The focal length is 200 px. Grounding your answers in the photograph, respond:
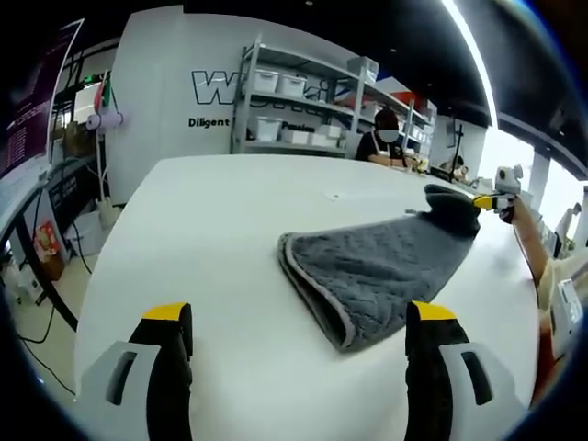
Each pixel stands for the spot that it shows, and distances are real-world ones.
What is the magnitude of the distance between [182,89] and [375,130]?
88.63 inches

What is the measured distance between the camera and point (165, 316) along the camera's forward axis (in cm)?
7.8

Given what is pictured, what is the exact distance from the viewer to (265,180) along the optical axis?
1.731ft

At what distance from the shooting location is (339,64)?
2476 mm

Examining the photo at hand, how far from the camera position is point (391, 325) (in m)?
0.132

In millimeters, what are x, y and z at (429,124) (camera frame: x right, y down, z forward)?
(3407, -2493, 3725)

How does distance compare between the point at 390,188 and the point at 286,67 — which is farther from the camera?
the point at 286,67

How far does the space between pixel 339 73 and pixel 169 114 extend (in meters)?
2.316

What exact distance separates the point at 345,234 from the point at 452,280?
0.640 feet

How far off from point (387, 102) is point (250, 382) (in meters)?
4.286

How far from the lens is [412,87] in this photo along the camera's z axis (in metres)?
3.515

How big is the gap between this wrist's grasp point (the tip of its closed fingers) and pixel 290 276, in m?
0.070

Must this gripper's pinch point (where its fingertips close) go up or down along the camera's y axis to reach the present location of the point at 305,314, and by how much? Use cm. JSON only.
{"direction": "down", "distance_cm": 3.7}

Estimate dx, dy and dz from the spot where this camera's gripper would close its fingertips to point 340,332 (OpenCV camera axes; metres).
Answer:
(0.037, 0.040, 0.014)

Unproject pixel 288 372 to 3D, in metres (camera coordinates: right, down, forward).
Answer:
(-0.007, 0.113, 0.113)

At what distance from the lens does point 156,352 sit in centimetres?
9.7

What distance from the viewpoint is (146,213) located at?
281mm

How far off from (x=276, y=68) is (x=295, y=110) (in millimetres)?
735

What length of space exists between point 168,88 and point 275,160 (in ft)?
6.784

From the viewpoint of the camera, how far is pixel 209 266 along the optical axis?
204 mm

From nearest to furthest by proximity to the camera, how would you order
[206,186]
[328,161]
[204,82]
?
1. [206,186]
2. [328,161]
3. [204,82]

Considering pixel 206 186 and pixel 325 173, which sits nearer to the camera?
pixel 206 186

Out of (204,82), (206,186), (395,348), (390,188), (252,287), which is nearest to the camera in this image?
(395,348)

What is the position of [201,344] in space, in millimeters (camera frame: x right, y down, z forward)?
(-77, 99, 120)

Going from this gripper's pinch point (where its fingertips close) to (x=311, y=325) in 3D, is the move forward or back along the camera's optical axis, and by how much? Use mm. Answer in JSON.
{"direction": "forward", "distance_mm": 32}

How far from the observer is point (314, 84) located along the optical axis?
8.243 ft

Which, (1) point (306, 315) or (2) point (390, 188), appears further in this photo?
(2) point (390, 188)
